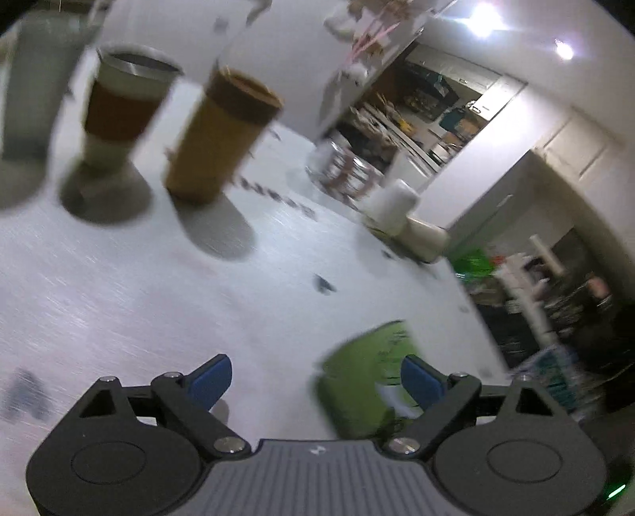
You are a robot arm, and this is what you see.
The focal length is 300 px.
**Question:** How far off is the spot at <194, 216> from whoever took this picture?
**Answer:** That's 0.244 m.

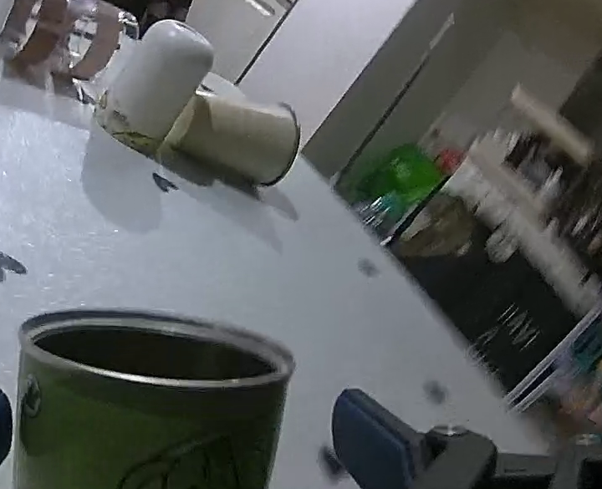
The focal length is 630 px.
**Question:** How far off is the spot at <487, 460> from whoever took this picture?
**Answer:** That's 0.096 m.

